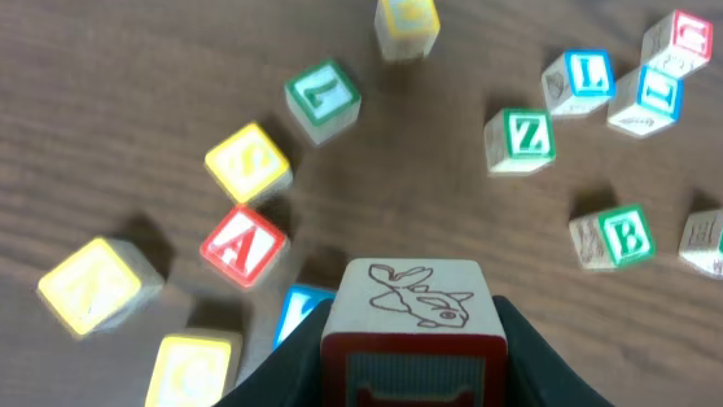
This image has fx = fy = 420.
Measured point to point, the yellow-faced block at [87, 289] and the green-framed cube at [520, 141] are 8.7in apart.
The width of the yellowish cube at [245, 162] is 1.2in.
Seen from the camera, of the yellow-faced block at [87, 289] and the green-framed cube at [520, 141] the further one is the green-framed cube.
